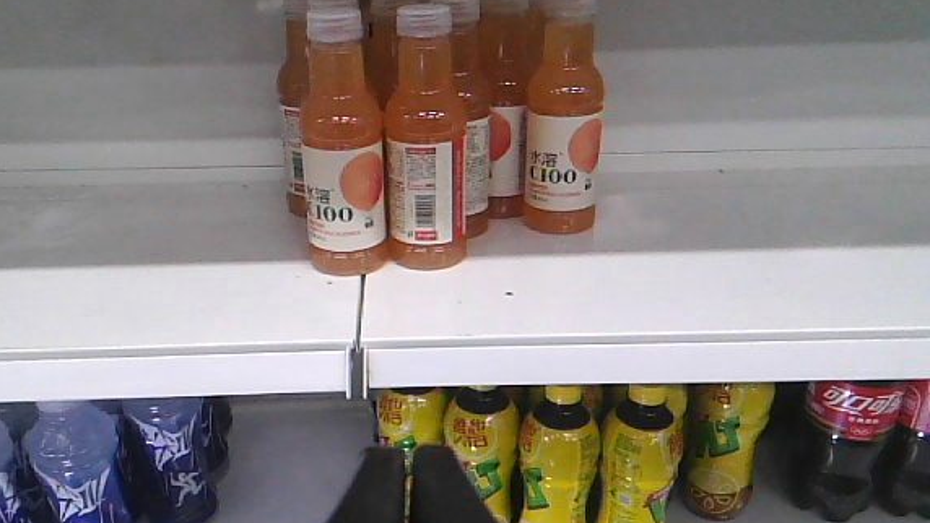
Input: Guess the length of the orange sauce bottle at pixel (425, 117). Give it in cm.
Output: Approximately 19.8 centimetres.
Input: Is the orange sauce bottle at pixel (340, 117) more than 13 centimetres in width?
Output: No.
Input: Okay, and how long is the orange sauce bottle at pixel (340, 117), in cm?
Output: Approximately 19.8 centimetres.
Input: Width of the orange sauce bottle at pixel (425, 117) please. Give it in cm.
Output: Approximately 5.9 centimetres.
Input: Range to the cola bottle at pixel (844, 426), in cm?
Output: Approximately 73.9 centimetres.
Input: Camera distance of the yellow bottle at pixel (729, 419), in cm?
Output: Approximately 74.1 centimetres.
